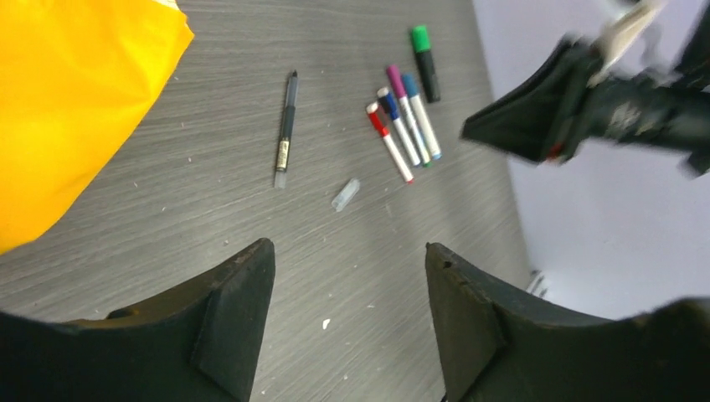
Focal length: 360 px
Find the distance between the point at x=69, y=186 and the camera. Tell me briefly. Answer: I'd say 19.3 centimetres.
What is the distance between the camera and the point at x=481, y=161? Tell me briefly. Answer: The camera is 62.1 centimetres from the point at x=481, y=161.
Estimate how far from the lens the point at x=671, y=286 is. Tell me briefly. Answer: That's 61.7 centimetres.
I'm trying to figure out if the point at x=646, y=200 or the point at x=434, y=147 is closer to the camera. Which? Tell me briefly. Answer: The point at x=434, y=147 is closest.
Could you estimate how far the point at x=121, y=179 is from the camera? Tell me briefly. Answer: Maybe 24.5 centimetres.
